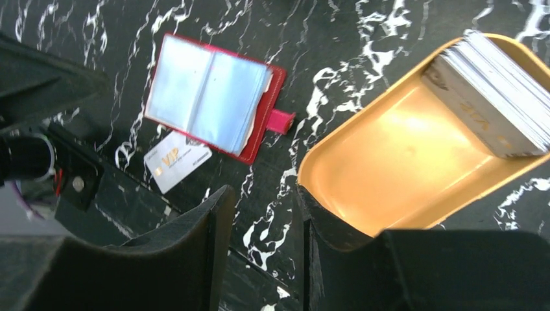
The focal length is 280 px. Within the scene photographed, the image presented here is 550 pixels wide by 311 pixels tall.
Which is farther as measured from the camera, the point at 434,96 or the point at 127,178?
the point at 127,178

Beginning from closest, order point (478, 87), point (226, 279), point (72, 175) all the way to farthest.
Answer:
point (478, 87)
point (226, 279)
point (72, 175)

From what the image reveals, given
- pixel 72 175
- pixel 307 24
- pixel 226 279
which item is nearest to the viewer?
pixel 307 24

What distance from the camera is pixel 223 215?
119 mm

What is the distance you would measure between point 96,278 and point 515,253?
55 mm

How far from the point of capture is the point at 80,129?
385 millimetres

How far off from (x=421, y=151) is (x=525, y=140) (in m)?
0.072

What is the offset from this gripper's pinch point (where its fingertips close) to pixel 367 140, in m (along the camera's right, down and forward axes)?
(0.091, -0.033, 0.104)

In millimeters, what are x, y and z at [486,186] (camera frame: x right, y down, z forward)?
(148, 20, 195)

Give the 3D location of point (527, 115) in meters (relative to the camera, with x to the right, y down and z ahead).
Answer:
(0.154, -0.027, 0.170)

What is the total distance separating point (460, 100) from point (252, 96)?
0.178 metres

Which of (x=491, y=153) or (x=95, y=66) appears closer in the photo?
(x=491, y=153)

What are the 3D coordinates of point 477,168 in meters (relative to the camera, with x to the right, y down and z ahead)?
(0.163, 0.008, 0.225)

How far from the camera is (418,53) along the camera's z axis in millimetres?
243

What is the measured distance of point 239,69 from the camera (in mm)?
288

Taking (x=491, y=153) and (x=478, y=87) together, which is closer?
(x=478, y=87)

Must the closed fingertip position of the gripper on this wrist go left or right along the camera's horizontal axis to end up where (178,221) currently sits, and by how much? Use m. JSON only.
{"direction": "left", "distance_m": 0.025}

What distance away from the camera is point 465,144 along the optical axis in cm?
22.8

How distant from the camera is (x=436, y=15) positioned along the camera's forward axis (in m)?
0.237

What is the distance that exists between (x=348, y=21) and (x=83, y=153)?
376 mm

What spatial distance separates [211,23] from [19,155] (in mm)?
292

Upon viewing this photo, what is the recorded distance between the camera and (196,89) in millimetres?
309

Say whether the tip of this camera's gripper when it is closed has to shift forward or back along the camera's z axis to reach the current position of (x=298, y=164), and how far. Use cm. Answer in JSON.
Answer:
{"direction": "forward", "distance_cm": 13.2}

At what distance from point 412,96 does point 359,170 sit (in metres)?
0.077

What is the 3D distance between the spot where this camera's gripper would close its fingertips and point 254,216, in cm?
15.8

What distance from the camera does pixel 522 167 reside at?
18.6 centimetres

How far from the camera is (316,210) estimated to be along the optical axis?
102 mm
